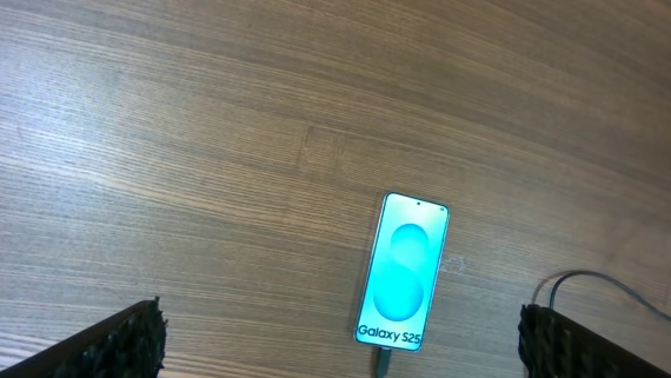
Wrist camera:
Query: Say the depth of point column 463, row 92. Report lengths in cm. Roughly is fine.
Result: 40 cm.
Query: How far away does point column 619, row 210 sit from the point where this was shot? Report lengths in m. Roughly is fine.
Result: 0.44 m.
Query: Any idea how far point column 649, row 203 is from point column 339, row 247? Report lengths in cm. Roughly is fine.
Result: 40 cm.
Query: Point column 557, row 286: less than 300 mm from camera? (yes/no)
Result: No.
